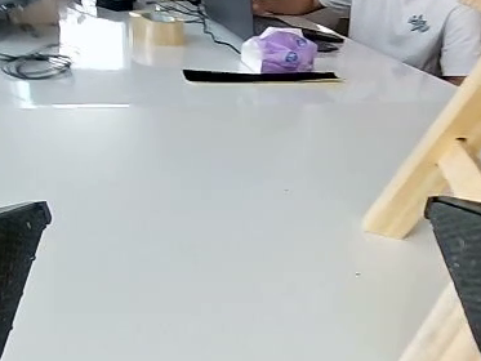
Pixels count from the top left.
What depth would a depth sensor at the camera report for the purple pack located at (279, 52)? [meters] Approx. 0.718 m.
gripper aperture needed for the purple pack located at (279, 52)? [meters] Approx. 0.081 m.
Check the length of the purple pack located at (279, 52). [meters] Approx. 0.145 m.
